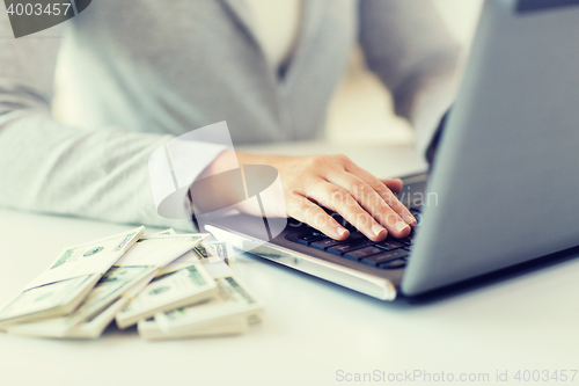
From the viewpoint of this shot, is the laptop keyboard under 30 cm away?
no
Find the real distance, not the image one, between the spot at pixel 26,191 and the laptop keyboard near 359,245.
They're about 44.9 cm apart.
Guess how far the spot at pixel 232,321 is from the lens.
45.9 cm, roughly.
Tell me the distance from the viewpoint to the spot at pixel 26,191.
That's 77.0 cm.
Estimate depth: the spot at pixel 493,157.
Somewhere near 42.0 cm.
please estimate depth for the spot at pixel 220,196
68.7 cm or so.
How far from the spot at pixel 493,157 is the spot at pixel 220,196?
Close to 34.2 cm.
